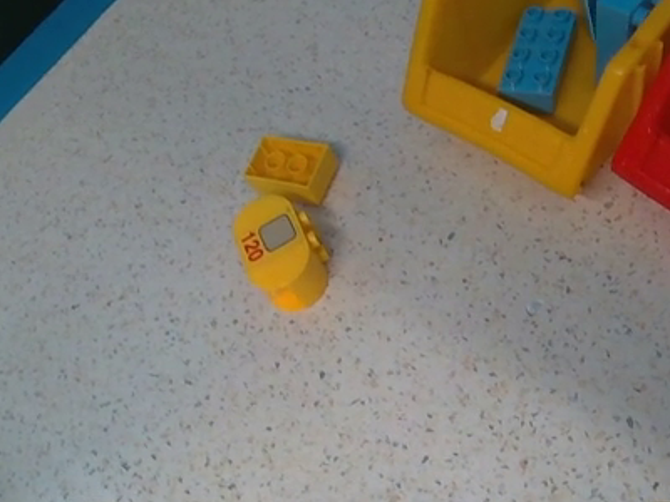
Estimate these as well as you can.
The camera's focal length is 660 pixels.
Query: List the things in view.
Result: A yellow brick, a rounded yellow toy piece with a printed label, a yellow bin, blue bricks, part of a red object and a speckled surface with a blue edge.
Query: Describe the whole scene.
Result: Two yellow toy pieces lie close together on a pale speckled surface, one of them an upside-down brick and the other a rounded piece with a printed label. At the upper right is a yellow bin holding blue bricks, with part of a red object beside it. A blue strip runs along the top left corner.
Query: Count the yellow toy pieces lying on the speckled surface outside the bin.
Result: There are two yellow toy pieces outside the bin.
Query: The spot at column 555, row 148 nearer to the lens than the spot at column 387, row 231? (Y/N)
Result: Y
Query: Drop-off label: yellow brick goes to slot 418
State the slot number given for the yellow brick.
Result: Slot 418
